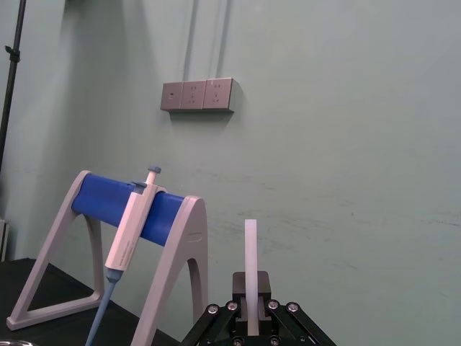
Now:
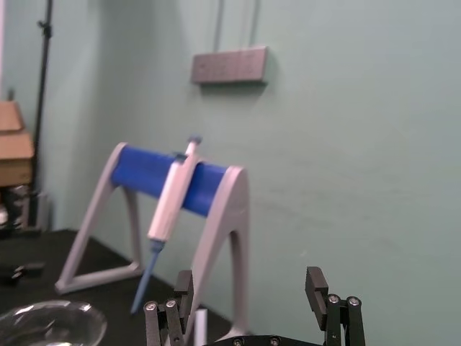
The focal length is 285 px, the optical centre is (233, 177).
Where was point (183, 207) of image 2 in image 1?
[141, 236]
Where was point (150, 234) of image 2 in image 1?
[106, 265]
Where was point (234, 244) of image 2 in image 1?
[192, 271]
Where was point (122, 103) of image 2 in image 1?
[92, 128]
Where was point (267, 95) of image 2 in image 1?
[234, 123]
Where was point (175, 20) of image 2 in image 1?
[146, 50]
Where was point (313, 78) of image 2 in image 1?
[276, 108]
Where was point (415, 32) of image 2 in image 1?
[363, 70]
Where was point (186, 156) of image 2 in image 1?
[145, 186]
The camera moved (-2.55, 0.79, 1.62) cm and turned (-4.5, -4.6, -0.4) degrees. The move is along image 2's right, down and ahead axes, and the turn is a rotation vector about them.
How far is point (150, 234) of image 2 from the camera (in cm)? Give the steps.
In image 1: (106, 265)
Lens distortion: small
With the camera's turn undone = (106, 265) rotated by (4.5, 4.6, 0.4) degrees = (134, 238)
Disparity in x = 134 - 150 = -16 px
Pixels from centre = 134 - 233 = -99 px
Depth = (focal length · move right - pixels from centre · move ahead) / disparity = (285 · (-2.55) - (-99) · 1.62) / (-16) = (-726.75 - (-160.38)) / (-16) = -566.37 / (-16) = 35.4 cm
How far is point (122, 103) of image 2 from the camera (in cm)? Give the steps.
In image 1: (92, 128)
Lens distortion: small
With the camera's turn undone = (92, 128) rotated by (4.5, 4.6, 0.4) degrees = (118, 106)
Disparity in x = 118 - 122 = -4 px, too small to triangulate
Estimated depth ≈ 114.6 cm
